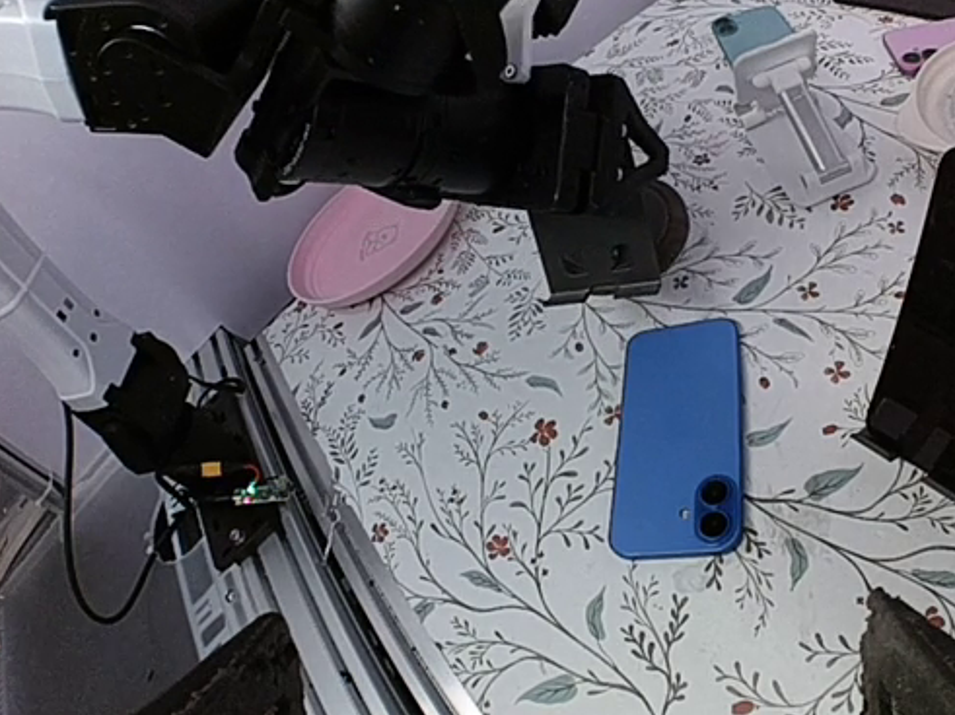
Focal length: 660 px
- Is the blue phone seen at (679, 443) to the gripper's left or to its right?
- right
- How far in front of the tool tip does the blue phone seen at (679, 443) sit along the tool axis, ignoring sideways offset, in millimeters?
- 228 mm
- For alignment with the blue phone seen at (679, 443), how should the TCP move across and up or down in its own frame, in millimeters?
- 59 mm to the right, 128 mm down
